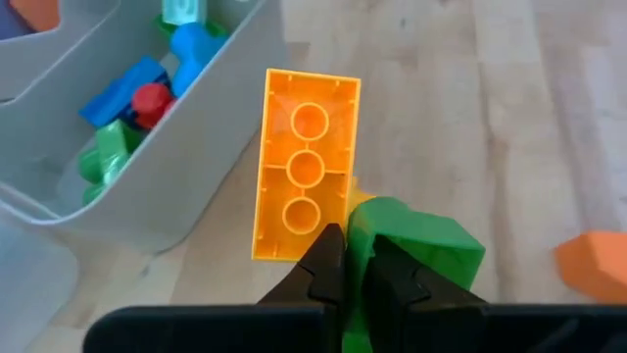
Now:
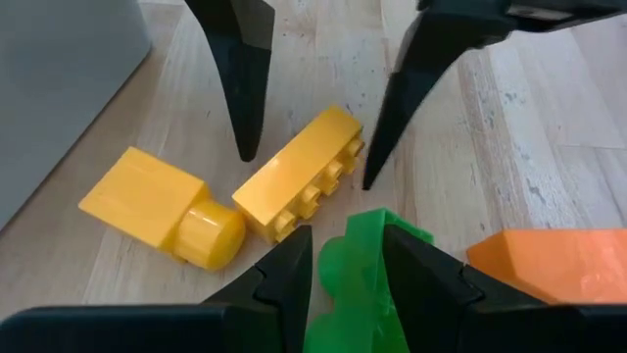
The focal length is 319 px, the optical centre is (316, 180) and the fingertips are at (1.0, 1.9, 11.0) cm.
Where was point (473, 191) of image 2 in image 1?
[562, 199]
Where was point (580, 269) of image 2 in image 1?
out of view
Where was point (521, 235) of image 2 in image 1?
[607, 236]
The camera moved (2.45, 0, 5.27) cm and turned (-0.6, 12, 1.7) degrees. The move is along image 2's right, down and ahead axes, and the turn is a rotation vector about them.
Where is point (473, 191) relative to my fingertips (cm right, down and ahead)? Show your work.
In image 1: (562, 199)
Lens distortion: small
With the camera's turn undone = (562, 199) rotated by (0.6, -12, -1.7) degrees = (469, 188)
Disparity in x = 469 − 473 = -4 px, too small to triangulate
Depth ≈ 17.1 cm
Right of the camera = (x − centre x) × depth ÷ focal length = (473 − 316) × 17.1 ÷ 319 = 8.4 cm
Down from the camera = (y − centre y) × depth ÷ focal length = (191 − 180) × 17.1 ÷ 319 = 0.6 cm
From the fingertips = (right, down, depth) − fingertips = (8.4, 0.6, 17.1) − (1.0, 1.9, 11.0) = (7.4, -1.3, 6.1) cm
Between the fingers? no
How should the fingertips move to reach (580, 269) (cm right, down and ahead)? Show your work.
In image 1: out of view, so can't triangulate
Depth ≈ 12.2 cm
Right of the camera ≈ 10.3 cm
Down from the camera ≈ 3.5 cm
From the fingertips = (right, down, depth) − fingertips = (10.3, 3.5, 12.2) − (1.0, 1.9, 11.0) = (9.3, 1.6, 1.2) cm
Between the fingers? no
